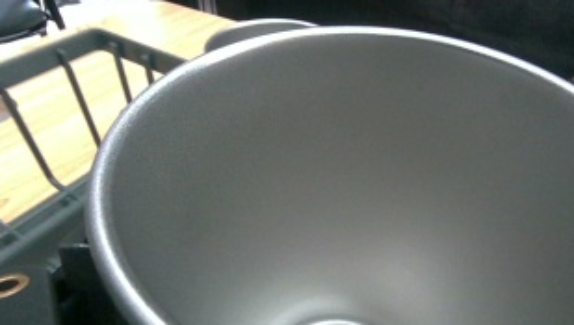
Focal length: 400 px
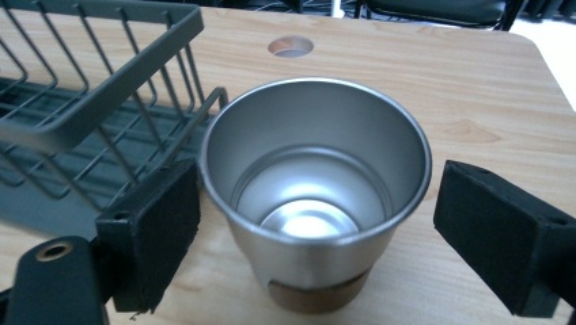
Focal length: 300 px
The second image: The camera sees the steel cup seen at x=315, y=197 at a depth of 0.16 m.
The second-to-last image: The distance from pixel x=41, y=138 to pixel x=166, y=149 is 0.27 m.
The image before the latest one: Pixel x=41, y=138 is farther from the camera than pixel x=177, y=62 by 0.13 m.
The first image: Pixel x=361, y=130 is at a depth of 0.09 m.
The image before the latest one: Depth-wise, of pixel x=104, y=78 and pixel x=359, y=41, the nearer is pixel x=359, y=41.
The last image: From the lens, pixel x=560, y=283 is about 0.06 m away.
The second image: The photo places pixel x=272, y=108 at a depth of 0.13 m.
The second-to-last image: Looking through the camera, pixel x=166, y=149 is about 0.07 m away.
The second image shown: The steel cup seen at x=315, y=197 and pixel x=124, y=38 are 0.33 m apart.
